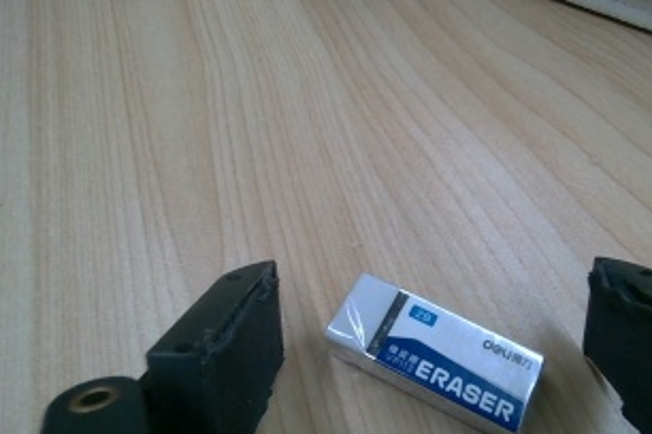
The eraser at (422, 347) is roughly 1.8 cm across.
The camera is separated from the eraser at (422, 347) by 9.3 cm.
